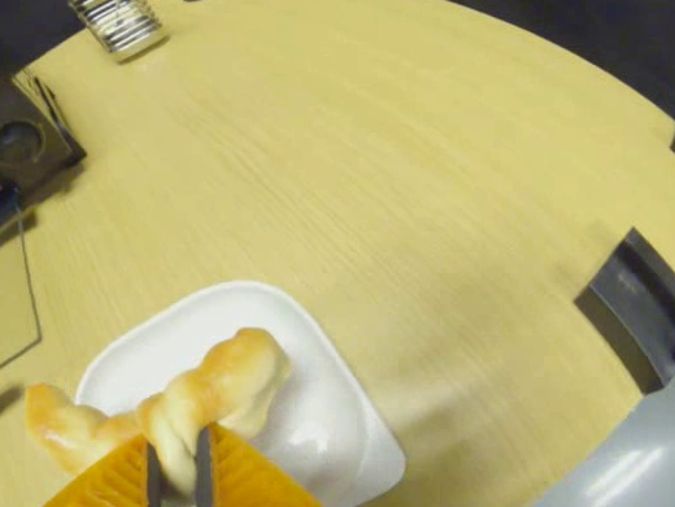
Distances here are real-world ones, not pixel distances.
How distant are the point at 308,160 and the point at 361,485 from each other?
0.205 m

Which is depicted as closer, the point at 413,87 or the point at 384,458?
the point at 384,458

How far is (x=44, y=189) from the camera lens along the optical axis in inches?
11.13

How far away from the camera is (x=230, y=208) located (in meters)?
0.245

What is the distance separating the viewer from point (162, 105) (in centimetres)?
31.3

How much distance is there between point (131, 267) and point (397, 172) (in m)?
0.175

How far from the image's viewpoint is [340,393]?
18.0 centimetres

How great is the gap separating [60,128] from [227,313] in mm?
231

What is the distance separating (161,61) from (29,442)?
1.324ft

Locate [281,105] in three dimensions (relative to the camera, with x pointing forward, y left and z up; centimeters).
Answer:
(28.8, 3.4, 12.2)

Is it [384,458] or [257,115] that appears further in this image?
[257,115]

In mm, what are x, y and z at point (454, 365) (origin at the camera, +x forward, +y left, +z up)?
(184, -59, -56)

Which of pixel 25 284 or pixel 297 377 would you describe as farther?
pixel 25 284

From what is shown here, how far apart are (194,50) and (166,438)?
395 mm

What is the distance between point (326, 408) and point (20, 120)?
11.74 inches

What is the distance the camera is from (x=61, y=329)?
0.213 meters

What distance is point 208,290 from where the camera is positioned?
0.705ft

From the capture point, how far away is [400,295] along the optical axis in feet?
0.672

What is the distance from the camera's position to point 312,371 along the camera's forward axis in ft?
0.613

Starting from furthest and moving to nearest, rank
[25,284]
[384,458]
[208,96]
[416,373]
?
1. [208,96]
2. [25,284]
3. [416,373]
4. [384,458]

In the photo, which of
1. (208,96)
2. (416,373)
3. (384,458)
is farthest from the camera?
(208,96)

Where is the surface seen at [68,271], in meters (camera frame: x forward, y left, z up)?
(0.237, 0.179, -0.013)

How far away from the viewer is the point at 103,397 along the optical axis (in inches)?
7.32
